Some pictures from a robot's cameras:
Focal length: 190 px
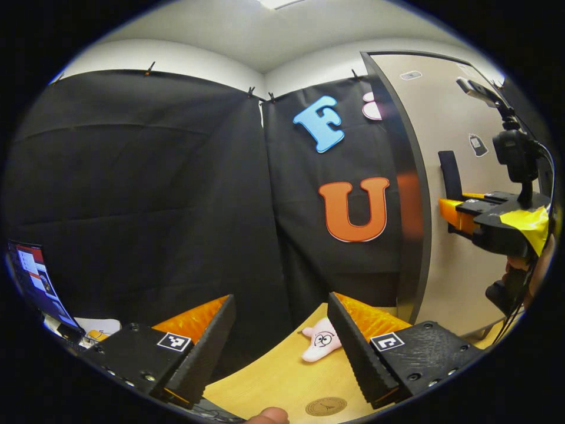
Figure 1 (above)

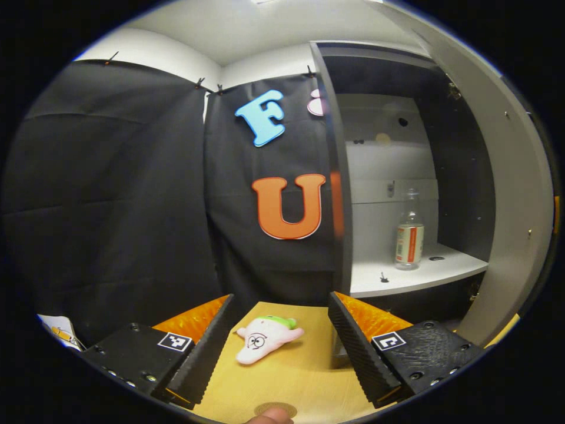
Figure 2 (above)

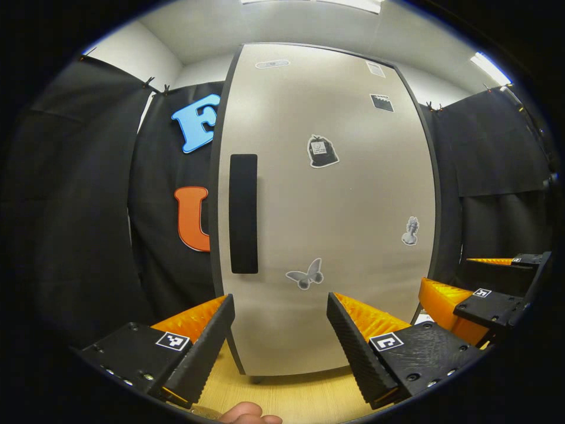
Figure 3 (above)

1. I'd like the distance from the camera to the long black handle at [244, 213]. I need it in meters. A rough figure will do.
0.22 m
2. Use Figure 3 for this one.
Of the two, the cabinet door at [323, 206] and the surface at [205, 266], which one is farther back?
the surface at [205, 266]
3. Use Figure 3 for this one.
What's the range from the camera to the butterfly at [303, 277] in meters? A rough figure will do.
0.24 m
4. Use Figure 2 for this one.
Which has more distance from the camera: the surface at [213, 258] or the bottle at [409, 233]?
the surface at [213, 258]
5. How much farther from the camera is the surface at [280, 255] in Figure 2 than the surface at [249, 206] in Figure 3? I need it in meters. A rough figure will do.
0.57 m
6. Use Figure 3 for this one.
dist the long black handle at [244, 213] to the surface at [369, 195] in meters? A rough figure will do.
0.17 m
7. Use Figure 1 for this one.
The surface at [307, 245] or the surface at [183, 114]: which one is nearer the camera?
the surface at [183, 114]
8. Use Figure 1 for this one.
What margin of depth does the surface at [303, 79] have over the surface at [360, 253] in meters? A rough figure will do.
0.40 m
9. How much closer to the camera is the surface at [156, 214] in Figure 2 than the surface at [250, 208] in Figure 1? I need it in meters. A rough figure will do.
0.21 m
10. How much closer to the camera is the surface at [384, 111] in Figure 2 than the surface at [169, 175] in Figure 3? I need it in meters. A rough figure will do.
0.23 m
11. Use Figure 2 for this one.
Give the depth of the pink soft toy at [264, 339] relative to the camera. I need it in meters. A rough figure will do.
0.42 m
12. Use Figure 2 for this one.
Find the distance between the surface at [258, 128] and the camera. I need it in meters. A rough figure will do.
0.82 m
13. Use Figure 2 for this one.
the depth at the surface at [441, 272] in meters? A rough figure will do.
0.26 m
